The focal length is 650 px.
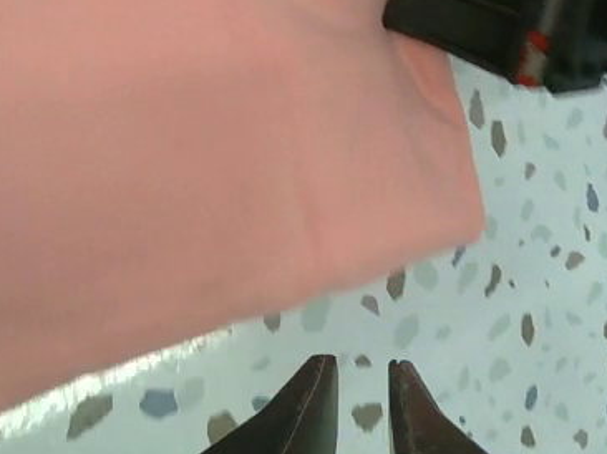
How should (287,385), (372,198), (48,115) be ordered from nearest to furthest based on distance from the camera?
(287,385) < (48,115) < (372,198)

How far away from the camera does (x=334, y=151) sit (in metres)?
0.294

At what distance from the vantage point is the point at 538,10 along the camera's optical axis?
0.221 meters

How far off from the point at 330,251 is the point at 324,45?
9.0 centimetres

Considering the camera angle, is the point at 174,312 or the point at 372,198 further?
the point at 372,198

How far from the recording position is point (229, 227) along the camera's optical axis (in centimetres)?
26.7

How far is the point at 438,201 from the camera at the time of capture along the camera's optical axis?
33.4 cm

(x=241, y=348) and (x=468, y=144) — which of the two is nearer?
(x=241, y=348)

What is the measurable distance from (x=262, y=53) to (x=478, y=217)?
0.505 feet

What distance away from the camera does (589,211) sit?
0.411 m

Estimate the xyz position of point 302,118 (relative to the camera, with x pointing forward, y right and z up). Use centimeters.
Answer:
(28.2, 0.0, 4.6)

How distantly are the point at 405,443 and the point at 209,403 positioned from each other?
193 mm

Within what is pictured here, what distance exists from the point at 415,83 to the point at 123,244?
16.1 cm

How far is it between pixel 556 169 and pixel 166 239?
0.825ft

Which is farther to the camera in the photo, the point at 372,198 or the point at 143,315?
the point at 372,198

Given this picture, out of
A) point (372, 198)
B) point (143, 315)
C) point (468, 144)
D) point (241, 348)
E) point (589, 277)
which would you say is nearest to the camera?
point (143, 315)

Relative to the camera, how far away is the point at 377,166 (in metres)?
0.311

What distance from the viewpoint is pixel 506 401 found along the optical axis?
1.233ft

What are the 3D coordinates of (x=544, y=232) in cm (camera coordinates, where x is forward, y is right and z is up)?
(38.6, 14.9, -0.3)

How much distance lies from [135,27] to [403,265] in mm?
164

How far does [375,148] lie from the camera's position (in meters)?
0.310

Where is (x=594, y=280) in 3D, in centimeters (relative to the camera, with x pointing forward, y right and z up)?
(42.0, 19.9, -3.7)

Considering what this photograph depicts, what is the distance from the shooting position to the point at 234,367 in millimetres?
276
